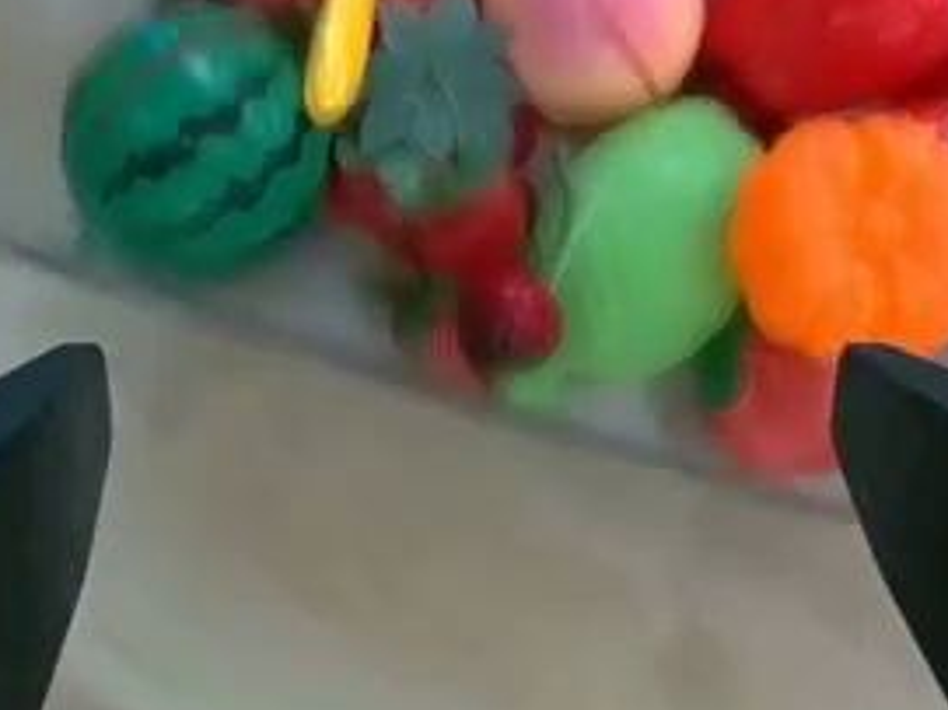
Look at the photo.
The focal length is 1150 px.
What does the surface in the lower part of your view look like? Plain, blurry beige
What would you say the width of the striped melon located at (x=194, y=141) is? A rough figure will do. It measures about 52mm.
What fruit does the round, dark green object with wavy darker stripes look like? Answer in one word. Watermelon
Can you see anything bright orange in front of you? Yes, on the right.
